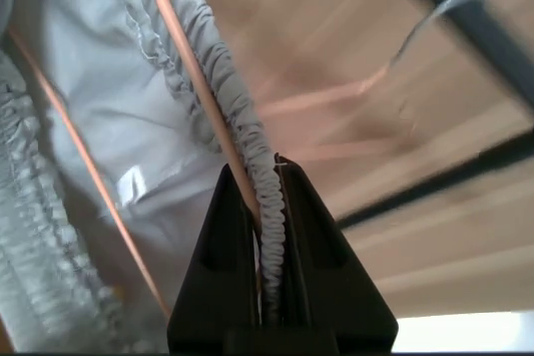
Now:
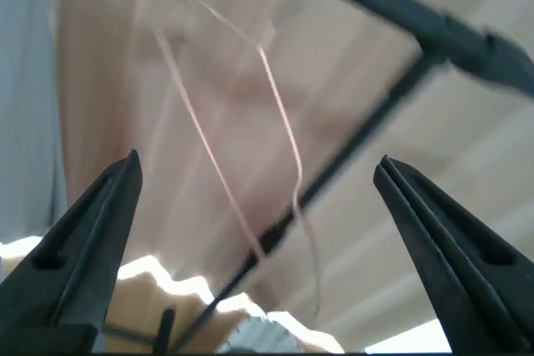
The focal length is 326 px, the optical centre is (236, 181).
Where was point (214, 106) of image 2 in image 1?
[254, 88]
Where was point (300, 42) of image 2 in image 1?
[362, 49]
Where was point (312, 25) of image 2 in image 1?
[381, 36]
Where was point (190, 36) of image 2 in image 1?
[253, 15]
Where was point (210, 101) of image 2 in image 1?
[251, 83]
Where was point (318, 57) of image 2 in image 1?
[375, 68]
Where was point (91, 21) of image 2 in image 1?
out of view
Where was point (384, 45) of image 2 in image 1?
[444, 74]
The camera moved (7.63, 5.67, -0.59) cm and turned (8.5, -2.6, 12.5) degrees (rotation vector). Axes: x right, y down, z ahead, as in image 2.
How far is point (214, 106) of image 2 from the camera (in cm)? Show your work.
In image 1: (254, 88)
Lens distortion: small
With the camera's turn undone = (254, 88) rotated by (-8.5, 2.6, -12.5) degrees = (253, 135)
Shift in x = 253 − 214 = 39 px
Pixels from centre = 253 − 236 = 17 px
Depth = (focal length × move right − pixels from centre × move ahead) ÷ shift = (326 × 7.63 − 17 × (-0.59)) ÷ 39 = (2487.38 − (-10.03)) ÷ 39 = 2497.41 ÷ 39 = 64.0 cm
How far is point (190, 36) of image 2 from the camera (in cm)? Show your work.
In image 1: (253, 15)
Lens distortion: small
With the camera's turn undone = (253, 15) rotated by (-8.5, 2.6, -12.5) degrees = (237, 70)
Shift in x = 237 − 190 = 47 px
Pixels from centre = 237 − 236 = 1 px
Depth = (focal length × move right − pixels from centre × move ahead) ÷ shift = (326 × 7.63 − 1 × (-0.59)) ÷ 47 = (2487.38 − (-0.59)) ÷ 47 = 2487.97 ÷ 47 = 52.9 cm
